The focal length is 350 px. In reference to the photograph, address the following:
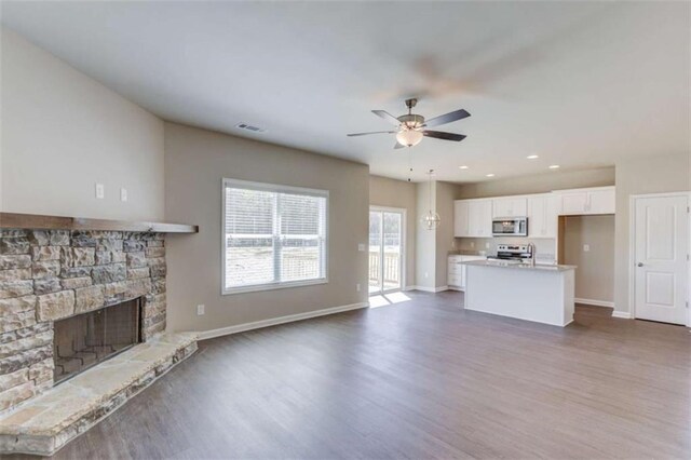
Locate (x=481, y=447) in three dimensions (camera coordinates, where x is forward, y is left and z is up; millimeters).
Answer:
(2324, -892, -1432)

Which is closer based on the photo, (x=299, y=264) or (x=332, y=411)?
(x=332, y=411)

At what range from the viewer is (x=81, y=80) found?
3064mm

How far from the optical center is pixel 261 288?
523 centimetres

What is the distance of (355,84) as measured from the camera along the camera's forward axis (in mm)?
3172

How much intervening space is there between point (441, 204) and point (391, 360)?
549 centimetres

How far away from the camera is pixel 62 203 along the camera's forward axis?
286 cm

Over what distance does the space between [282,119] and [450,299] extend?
531 cm

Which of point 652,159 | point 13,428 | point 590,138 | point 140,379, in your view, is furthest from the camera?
point 652,159

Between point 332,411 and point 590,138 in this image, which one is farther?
point 590,138

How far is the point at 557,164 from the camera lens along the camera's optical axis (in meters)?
6.54

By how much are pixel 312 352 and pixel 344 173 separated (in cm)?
332

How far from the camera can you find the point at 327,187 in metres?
6.06

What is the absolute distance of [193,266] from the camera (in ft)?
15.0

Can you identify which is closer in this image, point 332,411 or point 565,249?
point 332,411

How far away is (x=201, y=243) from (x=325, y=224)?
2107mm

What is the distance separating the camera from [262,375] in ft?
11.4

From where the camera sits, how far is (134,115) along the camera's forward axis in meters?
3.78

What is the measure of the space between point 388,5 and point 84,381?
357 cm

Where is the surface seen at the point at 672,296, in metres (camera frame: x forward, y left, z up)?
(5.55, -5.13, -1.04)

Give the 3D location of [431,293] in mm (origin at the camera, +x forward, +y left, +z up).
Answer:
(8328, -2024, -1489)

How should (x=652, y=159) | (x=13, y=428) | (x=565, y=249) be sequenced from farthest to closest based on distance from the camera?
1. (x=565, y=249)
2. (x=652, y=159)
3. (x=13, y=428)

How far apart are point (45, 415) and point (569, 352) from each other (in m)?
5.01
